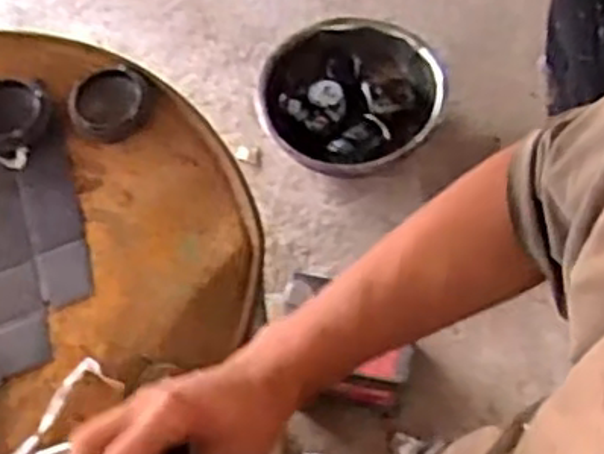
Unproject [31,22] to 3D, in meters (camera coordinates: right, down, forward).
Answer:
(-0.691, -0.522, 2.316)

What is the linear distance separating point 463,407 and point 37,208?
1082 millimetres

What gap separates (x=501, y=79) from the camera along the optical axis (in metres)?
2.091

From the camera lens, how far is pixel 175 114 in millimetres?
906

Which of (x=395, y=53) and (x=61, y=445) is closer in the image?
(x=61, y=445)

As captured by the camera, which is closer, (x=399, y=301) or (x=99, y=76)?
(x=399, y=301)

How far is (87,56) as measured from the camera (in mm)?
941

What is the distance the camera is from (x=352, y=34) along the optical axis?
2.068m

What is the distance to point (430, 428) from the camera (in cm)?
170.1

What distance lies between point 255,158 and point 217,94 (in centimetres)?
23.4

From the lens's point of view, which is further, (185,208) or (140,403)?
(185,208)

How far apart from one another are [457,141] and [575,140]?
1516 millimetres

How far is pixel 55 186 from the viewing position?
0.883 metres

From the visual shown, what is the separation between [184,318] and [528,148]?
36.1 centimetres

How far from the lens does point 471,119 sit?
200.7cm

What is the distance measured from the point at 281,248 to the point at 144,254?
106.6 centimetres

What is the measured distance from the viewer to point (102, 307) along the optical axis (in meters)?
0.800

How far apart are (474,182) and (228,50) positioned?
1.721 m

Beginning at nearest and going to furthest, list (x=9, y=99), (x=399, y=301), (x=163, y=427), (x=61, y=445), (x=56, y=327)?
(x=163, y=427) → (x=399, y=301) → (x=61, y=445) → (x=56, y=327) → (x=9, y=99)

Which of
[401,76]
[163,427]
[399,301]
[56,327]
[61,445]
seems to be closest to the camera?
[163,427]

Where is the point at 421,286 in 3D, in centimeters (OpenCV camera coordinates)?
(7.3, 3.6, 55.9)

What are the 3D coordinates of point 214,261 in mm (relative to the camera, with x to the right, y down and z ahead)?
(-78, 31, 814)

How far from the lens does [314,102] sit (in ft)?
6.487
